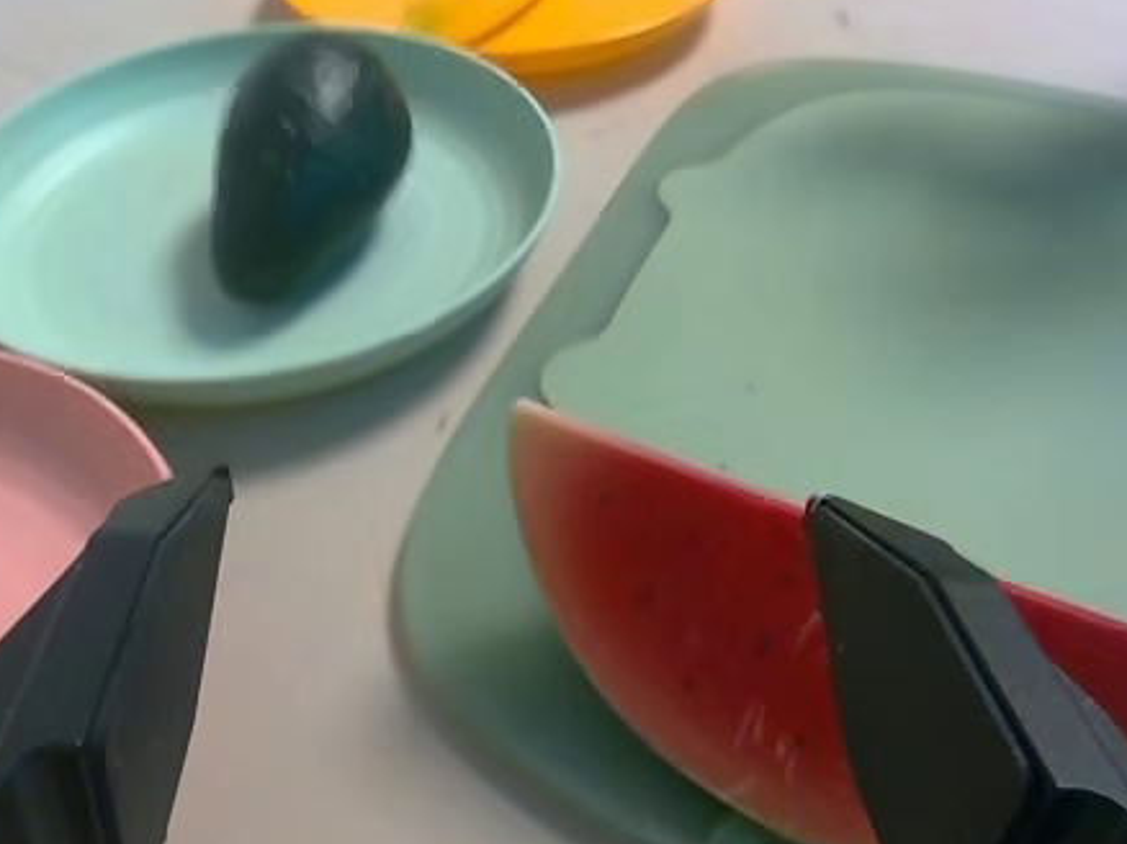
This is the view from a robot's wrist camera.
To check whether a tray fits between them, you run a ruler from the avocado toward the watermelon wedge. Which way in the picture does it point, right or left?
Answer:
right
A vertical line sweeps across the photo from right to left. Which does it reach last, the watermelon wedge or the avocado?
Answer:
the avocado
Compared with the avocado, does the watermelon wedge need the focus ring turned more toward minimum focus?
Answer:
yes
